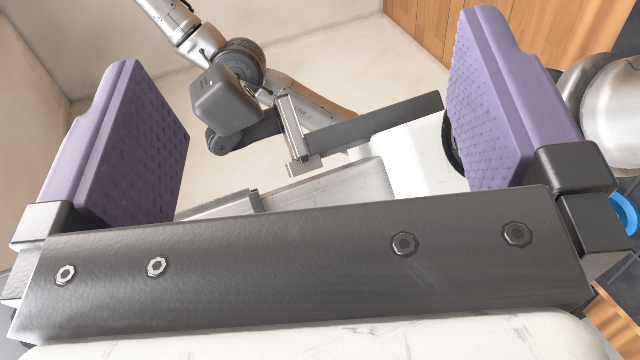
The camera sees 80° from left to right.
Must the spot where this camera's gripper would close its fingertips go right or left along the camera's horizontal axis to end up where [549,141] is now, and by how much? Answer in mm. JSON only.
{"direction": "right", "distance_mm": 51}

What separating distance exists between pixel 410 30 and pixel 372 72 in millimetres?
574

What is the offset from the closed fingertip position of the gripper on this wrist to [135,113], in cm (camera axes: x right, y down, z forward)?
(-4.9, 1.3, -1.5)

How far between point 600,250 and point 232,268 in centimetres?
6.3

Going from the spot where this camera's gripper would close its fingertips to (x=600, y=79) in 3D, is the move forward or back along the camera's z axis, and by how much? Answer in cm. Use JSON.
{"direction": "forward", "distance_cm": 18.0}

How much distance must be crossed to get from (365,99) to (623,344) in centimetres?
188.6

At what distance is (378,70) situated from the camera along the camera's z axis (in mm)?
2848

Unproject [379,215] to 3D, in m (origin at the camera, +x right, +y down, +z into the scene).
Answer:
(0.010, 0.006, 0.067)

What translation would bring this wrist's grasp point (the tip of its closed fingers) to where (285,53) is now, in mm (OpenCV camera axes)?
(-276, -1001, 3020)

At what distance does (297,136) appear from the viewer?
0.591 m

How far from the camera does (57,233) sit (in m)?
0.084

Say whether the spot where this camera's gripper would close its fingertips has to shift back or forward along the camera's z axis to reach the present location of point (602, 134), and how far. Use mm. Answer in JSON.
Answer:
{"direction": "forward", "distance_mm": 174}

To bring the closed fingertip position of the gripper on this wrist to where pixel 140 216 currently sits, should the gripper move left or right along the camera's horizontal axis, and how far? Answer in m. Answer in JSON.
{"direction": "left", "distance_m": 0.046}

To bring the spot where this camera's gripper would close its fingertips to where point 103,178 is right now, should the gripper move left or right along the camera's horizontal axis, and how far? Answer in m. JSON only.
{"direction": "left", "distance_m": 0.048}

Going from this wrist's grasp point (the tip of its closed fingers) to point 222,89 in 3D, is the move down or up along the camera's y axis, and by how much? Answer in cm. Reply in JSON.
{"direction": "up", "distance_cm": 8.8}

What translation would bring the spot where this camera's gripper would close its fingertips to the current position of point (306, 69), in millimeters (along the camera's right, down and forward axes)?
(-98, -817, 2834)

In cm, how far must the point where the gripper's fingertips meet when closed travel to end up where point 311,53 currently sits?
313.6

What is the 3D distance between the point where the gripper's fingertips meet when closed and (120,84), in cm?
5.5

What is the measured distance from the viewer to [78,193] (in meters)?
0.090

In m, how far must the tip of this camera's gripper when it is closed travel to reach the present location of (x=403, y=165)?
0.407
